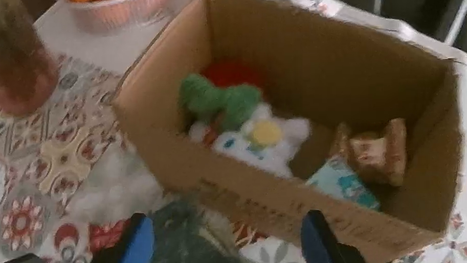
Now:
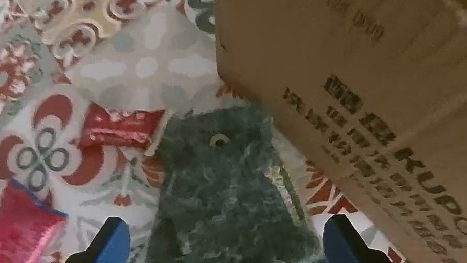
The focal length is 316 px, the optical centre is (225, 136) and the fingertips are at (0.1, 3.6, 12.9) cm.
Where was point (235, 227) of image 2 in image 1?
out of view
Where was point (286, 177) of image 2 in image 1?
[212, 232]
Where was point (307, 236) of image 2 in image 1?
[233, 260]
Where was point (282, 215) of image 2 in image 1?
[215, 252]
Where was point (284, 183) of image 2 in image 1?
[212, 235]
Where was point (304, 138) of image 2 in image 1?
[223, 205]
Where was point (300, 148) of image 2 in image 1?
[222, 212]
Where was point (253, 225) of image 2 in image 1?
out of view
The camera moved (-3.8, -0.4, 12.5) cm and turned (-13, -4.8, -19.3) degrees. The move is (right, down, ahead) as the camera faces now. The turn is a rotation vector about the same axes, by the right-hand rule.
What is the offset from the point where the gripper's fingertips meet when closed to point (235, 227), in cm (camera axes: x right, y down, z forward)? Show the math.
Match in image 1: out of view, so can't triangulate
Depth by eye ≈ 15.2 cm
Right of the camera = (x − centre x) × depth / focal length = (235 − 225) × 15.2 / 316 = 0.5 cm
Down from the camera = (y − centre y) × depth / focal length = (227 − 136) × 15.2 / 316 = 4.4 cm
Offset = (right, down, depth) − fingertips = (0.5, 4.4, 15.2) − (0.1, 3.6, 12.9) = (0.4, 0.8, 2.3) cm
Between the fingers? no
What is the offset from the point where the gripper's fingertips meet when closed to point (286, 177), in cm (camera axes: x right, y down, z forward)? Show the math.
Match in image 1: (212, 232)
Lens distortion: small
Corrected for the turn = (212, 232) rotated by (13, 4.8, 19.3) degrees = (220, 154)
Shift in x = 220 − 286 = -66 px
Pixels from centre = 220 − 225 = -5 px
Depth = (focal length × move right − pixels from centre × move ahead) / shift = (316 × (-3.8) − (-5) × 12.5) / (-66) = (-1200.8 − (-62.5)) / (-66) = -1138.3 / (-66) = 17.2 cm
Right of the camera = (x − centre x) × depth / focal length = (286 − 225) × 17.2 / 316 = 3.3 cm
Down from the camera = (y − centre y) × depth / focal length = (177 − 136) × 17.2 / 316 = 2.2 cm
Offset = (right, down, depth) − fingertips = (3.3, 2.2, 17.2) − (0.1, 3.6, 12.9) = (3.2, -1.4, 4.3) cm
Between the fingers? no
